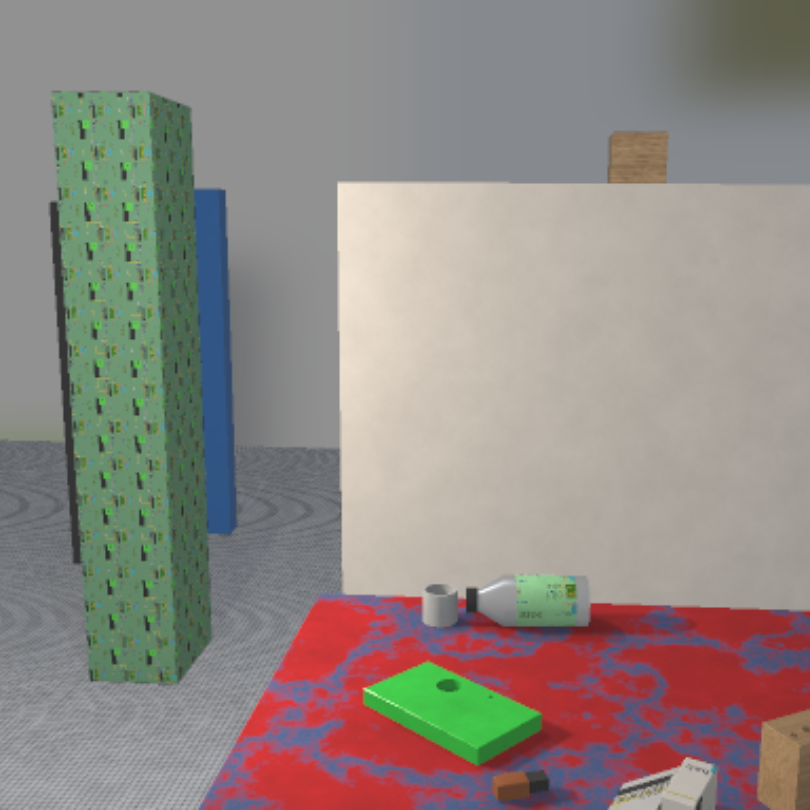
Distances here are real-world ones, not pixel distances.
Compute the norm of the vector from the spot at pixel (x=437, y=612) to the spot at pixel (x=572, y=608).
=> 16 centimetres
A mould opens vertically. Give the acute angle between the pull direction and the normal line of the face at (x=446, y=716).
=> 1 deg
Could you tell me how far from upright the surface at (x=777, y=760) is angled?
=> 0 deg
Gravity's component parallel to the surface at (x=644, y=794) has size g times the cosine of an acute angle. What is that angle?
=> 58 deg
